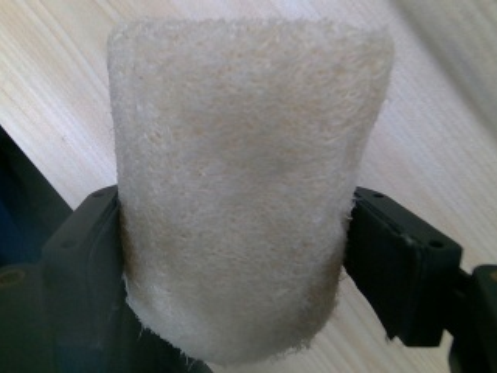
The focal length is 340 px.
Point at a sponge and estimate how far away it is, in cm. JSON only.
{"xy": [239, 179], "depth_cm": 6.5}
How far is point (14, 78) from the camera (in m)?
0.170
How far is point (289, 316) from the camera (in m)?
0.080
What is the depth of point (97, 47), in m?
0.157
